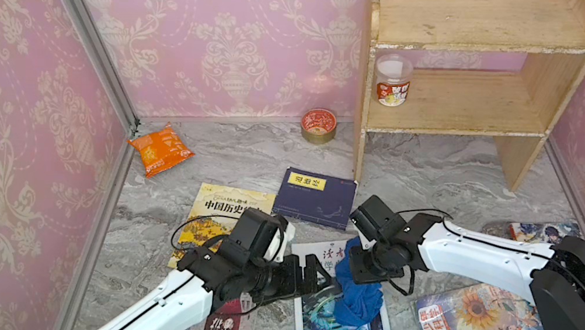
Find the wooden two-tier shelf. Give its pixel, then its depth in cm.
(559, 27), 79.1 cm
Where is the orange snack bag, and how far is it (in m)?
(160, 150), 1.117 m
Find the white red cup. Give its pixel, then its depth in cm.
(394, 72), 94.5 cm
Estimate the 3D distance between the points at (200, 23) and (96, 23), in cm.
24.9
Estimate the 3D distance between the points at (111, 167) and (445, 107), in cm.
88.7
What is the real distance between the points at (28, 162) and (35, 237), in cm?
14.6
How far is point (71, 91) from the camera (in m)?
0.987
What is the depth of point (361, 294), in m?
0.823
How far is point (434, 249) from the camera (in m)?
0.612
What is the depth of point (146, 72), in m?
1.159
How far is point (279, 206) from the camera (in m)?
1.037
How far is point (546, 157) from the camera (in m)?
1.159
